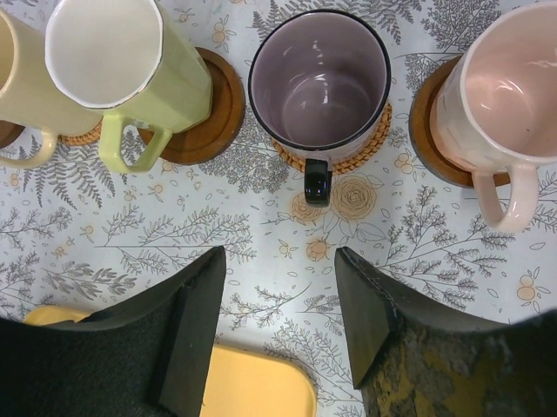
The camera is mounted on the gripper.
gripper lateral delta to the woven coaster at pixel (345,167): 5 centimeters right.
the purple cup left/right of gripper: Right.
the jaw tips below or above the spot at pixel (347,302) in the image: Above.
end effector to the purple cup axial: 19 centimeters.
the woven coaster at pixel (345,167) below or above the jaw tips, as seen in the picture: Above.
